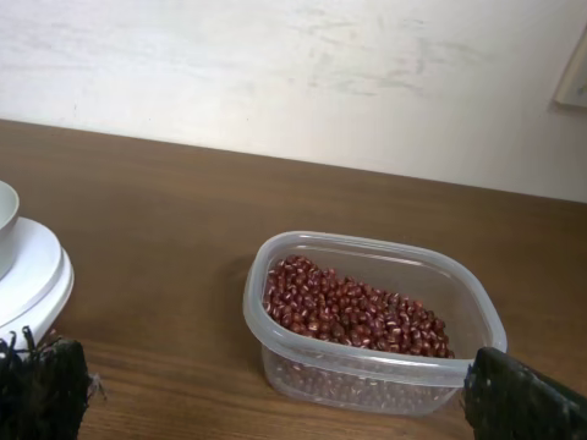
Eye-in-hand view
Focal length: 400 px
Input: If I drew a straight line from the surface at (53, 95) to the surface at (93, 267), how long would it be?
Output: 38.9 cm
Input: Compare the depth of the surface at (25, 161) and the surface at (395, 254); which is closer to the camera?
Output: the surface at (395, 254)
Input: The surface at (312, 171) or the surface at (93, 267): which one is nearer the camera?
Output: the surface at (93, 267)
Input: Estimate the true distance between the surface at (329, 281) and the surface at (312, 171).
Output: 31.6 cm
Input: farther from camera: the surface at (53, 95) or the surface at (329, 281)?
Output: the surface at (53, 95)
Input: Find the distance between the surface at (29, 223) and the surface at (25, 161).
Output: 23.6 cm
Input: I'd like the distance from the camera to the surface at (29, 223).
Output: 31.9 cm
